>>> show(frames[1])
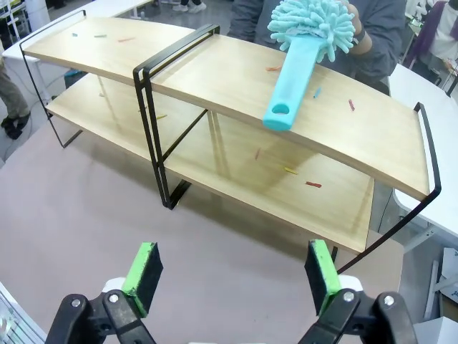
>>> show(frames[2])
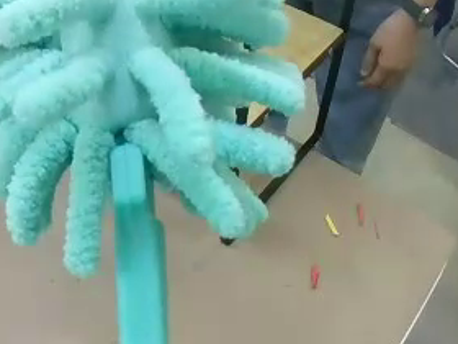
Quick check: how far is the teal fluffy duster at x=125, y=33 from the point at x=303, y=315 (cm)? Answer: around 50 centimeters
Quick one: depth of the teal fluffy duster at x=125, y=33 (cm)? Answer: around 11 centimeters
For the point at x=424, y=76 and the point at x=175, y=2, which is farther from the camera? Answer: the point at x=424, y=76
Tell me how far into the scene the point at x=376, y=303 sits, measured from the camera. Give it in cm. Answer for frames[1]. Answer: around 8 centimeters
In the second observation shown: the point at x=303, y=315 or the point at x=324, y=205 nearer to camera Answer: the point at x=303, y=315
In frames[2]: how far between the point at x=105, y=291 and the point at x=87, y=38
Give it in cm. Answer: around 49 centimeters
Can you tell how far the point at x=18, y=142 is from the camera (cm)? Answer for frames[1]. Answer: around 166 centimeters
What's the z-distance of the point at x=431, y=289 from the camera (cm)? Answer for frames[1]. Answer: around 124 centimeters
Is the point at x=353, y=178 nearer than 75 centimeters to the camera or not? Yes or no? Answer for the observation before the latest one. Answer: yes
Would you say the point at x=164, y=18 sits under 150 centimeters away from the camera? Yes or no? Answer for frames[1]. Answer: no
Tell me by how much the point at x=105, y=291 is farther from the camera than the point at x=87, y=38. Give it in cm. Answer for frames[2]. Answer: around 46 centimeters
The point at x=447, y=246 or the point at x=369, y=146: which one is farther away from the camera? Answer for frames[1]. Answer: the point at x=447, y=246
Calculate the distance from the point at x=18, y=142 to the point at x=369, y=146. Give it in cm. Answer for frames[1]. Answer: around 240 centimeters
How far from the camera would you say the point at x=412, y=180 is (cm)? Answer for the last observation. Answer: around 187 centimeters
